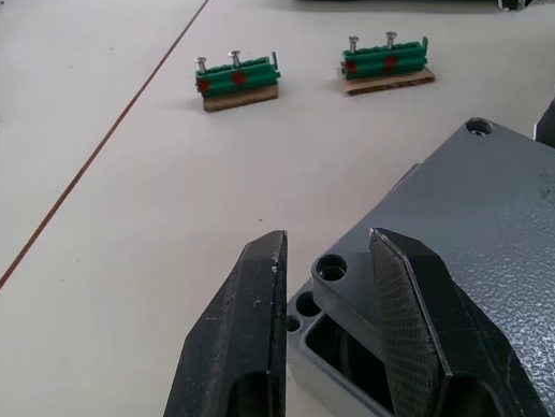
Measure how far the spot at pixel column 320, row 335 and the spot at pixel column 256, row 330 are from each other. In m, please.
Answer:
approx 0.056 m
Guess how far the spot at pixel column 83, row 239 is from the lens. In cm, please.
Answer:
Looks like 20.0 cm.
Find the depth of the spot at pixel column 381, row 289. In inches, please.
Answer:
Approximately 3.7 in.
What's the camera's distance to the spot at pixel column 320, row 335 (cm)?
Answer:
I'd estimate 11.5 cm.
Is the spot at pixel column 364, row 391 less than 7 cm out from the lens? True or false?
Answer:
false
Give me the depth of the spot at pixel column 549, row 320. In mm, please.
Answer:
Estimated at 90 mm.
